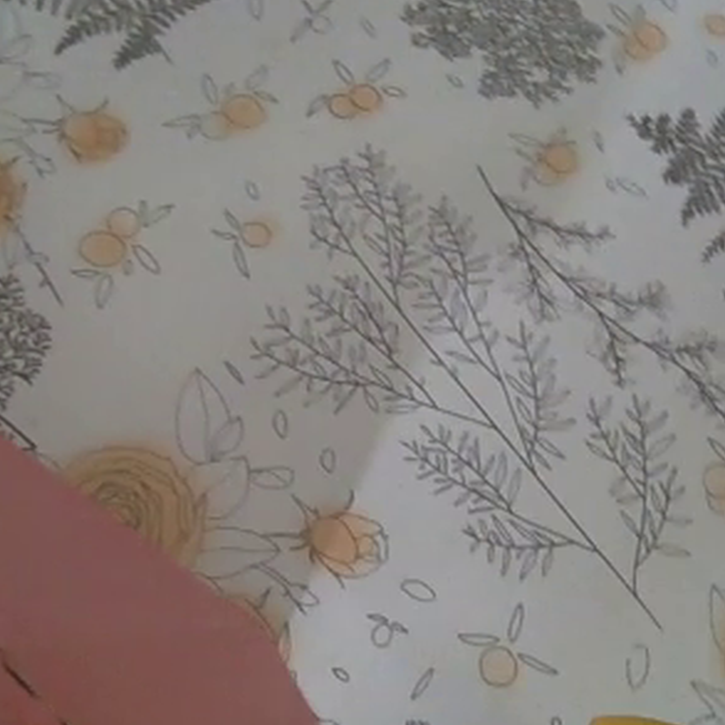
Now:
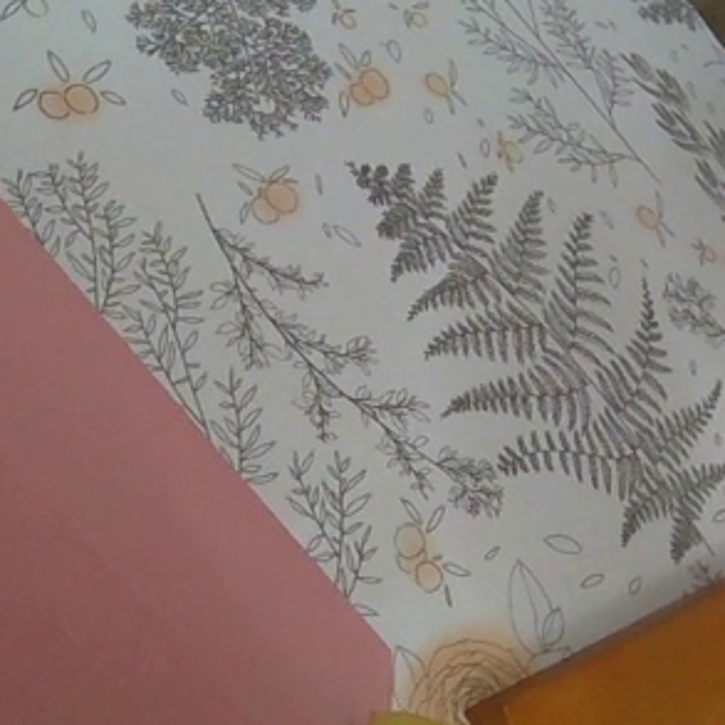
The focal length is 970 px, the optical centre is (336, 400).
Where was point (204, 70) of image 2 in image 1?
[476, 53]
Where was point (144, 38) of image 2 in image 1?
[418, 33]
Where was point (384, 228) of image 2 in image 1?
[670, 175]
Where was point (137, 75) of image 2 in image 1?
[414, 68]
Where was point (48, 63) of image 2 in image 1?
[334, 70]
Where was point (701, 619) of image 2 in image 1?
out of view
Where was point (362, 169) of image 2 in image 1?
[642, 121]
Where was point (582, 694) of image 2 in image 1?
out of view
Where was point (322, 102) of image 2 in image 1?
[596, 63]
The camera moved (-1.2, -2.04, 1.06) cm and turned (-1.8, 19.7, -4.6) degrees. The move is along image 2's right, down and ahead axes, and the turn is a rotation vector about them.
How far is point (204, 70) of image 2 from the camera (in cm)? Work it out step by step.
Same point in image 1: (476, 53)
Lens distortion: small
With the camera's turn undone = (476, 53) rotated by (1.8, -19.7, 4.6) degrees = (168, 15)
Parallax in y = 15 - 70 = -55 px
Pixels from centre = 15 - 400 = -385 px
Depth = (focal length · move down - pixels from centre · move ahead) / parallax = (970 · (-2.04) - (-385) · 1.06) / (-55) = (-1978.8 - (-408.1)) / (-55) = -1570.7 / (-55) = 28.6 cm
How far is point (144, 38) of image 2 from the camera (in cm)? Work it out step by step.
Same point in image 1: (418, 33)
Lens distortion: small
With the camera's turn undone = (418, 33) rotated by (1.8, -19.7, 4.6) degrees = (110, -18)
Parallax in y = -18 - 38 = -56 px
Pixels from centre = -18 - 400 = -418 px
Depth = (focal length · move down - pixels from centre · move ahead) / parallax = (970 · (-2.04) - (-418) · 1.06) / (-56) = (-1978.8 - (-443.08)) / (-56) = -1535.72 / (-56) = 27.4 cm
